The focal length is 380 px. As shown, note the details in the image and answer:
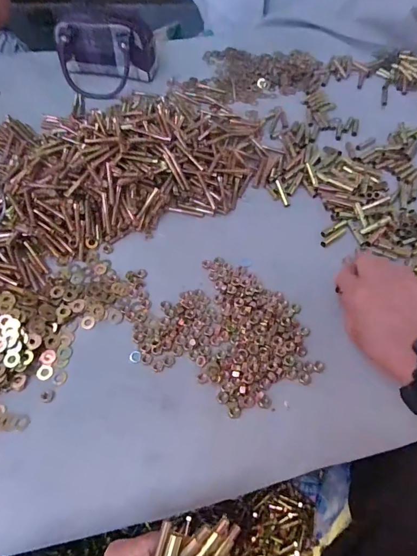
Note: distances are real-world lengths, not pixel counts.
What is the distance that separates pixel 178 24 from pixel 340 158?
0.918 m

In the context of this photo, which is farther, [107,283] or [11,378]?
[107,283]

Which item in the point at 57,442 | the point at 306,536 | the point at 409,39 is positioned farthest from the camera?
the point at 409,39

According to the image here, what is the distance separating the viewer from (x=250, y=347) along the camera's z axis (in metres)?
0.437

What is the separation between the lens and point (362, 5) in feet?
2.708

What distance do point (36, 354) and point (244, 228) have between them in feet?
1.046

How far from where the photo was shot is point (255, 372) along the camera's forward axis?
41.8cm

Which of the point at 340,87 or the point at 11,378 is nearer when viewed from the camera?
the point at 11,378

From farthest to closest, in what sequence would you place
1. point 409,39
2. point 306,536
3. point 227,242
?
point 409,39, point 306,536, point 227,242

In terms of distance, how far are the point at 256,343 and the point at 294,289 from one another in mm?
95

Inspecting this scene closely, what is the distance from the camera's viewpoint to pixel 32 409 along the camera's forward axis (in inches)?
15.74

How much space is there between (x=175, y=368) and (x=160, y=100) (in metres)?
0.496

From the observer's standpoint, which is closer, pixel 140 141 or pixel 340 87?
pixel 140 141

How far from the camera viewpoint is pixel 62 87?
0.804 meters

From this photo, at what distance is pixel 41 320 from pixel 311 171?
453 millimetres

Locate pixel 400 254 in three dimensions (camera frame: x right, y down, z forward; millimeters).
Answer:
(265, -32, 524)

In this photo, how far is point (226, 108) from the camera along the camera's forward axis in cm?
71.9

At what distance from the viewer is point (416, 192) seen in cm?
60.5

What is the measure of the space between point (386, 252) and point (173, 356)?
32.4cm

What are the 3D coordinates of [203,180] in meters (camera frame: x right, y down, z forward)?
(-0.008, -0.143, 0.555)

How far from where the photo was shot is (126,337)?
0.446 metres

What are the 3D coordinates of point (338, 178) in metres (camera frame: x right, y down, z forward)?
(0.204, -0.156, 0.596)

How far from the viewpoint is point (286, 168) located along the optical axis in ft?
2.009
